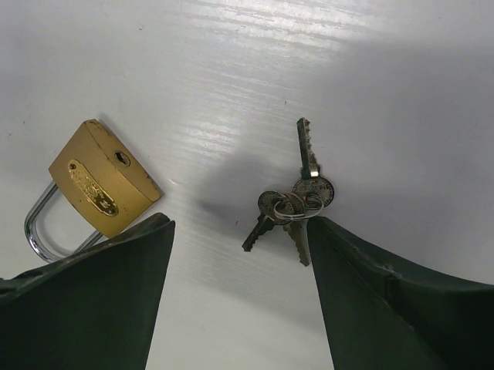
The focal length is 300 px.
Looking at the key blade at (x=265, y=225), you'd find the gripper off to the left in this shot.
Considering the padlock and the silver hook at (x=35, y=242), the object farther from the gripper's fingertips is the silver hook.
